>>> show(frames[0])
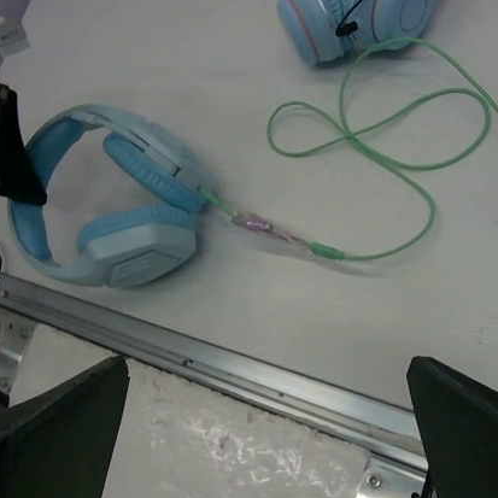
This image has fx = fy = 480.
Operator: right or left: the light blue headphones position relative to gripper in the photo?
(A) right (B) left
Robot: A
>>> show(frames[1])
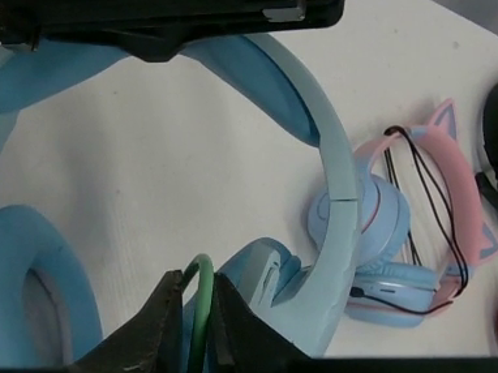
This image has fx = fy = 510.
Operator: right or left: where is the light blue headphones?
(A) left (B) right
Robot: A
